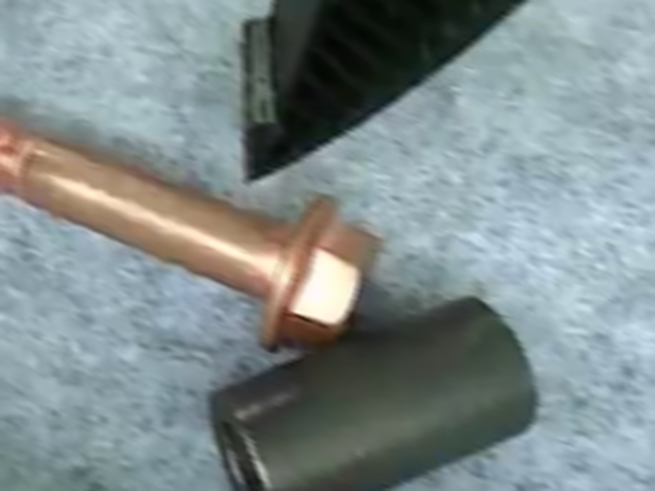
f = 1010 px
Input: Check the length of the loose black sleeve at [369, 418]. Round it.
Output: 4cm
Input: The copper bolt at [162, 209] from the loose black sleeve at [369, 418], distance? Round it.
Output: 4cm
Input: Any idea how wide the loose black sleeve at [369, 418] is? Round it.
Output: 2cm
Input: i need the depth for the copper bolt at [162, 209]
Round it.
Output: 13cm
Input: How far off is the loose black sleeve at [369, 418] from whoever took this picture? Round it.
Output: 11cm
